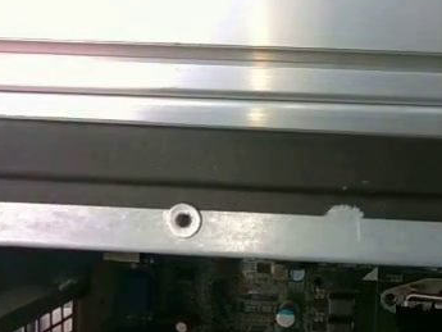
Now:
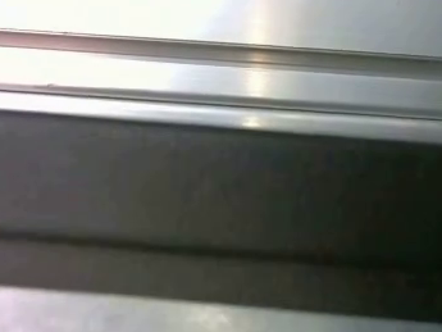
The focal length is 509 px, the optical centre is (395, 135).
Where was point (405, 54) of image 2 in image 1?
out of view
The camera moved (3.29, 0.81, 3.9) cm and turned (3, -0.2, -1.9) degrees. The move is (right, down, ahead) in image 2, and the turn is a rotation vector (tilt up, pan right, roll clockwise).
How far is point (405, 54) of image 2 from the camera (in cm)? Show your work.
Match in image 1: out of view, so can't triangulate
Estimated depth ≈ 21.3 cm
